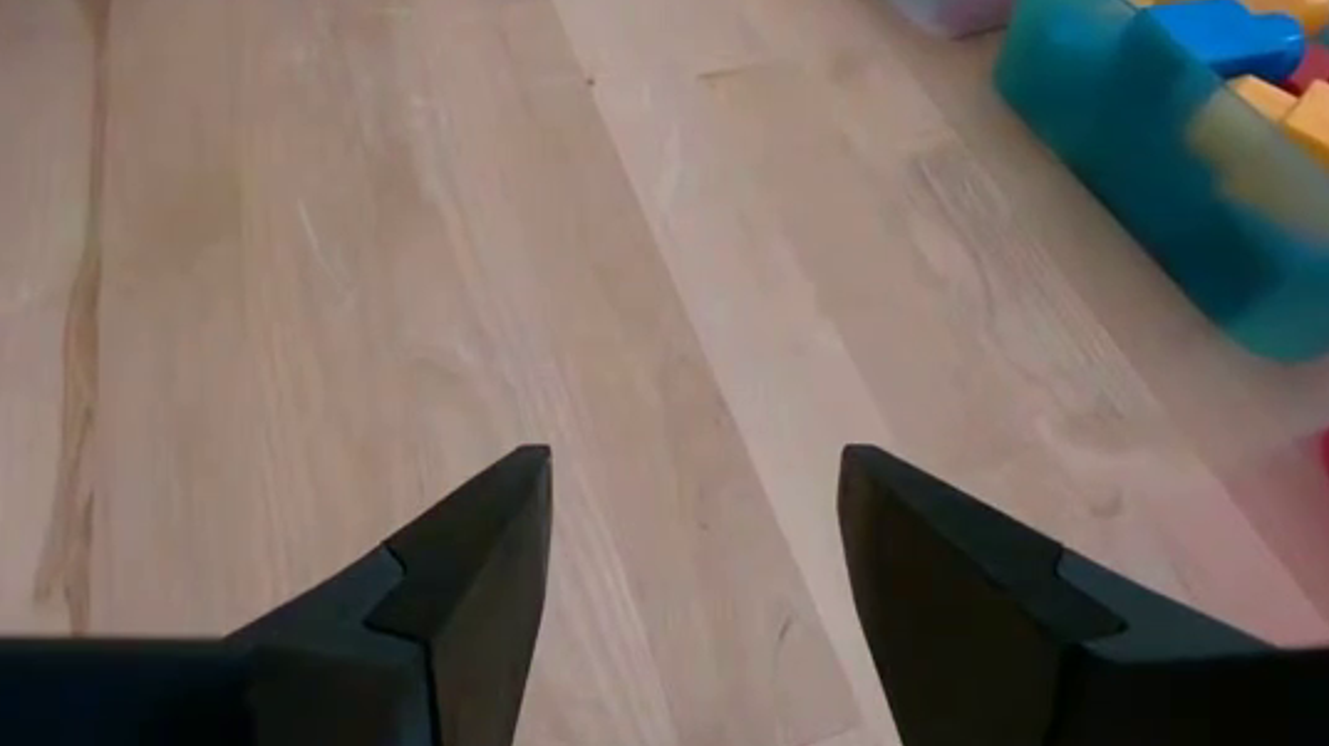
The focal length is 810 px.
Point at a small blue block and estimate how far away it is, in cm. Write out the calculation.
Position in the image: (1245, 43)
Edges: (1142, 9), (1300, 60)
Size in pixels = sqrt((1300 - 1142)^2 + (60 - 9)^2) = 166 px
True size ≈ 5.8 cm
Distance = focal length * true size / size in pixels = 810 * 5.8 / 166 = 28.3 cm
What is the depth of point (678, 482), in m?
0.240
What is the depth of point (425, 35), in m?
0.345
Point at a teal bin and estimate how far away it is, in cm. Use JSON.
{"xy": [1285, 258], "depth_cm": 25.3}
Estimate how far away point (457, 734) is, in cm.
6.8
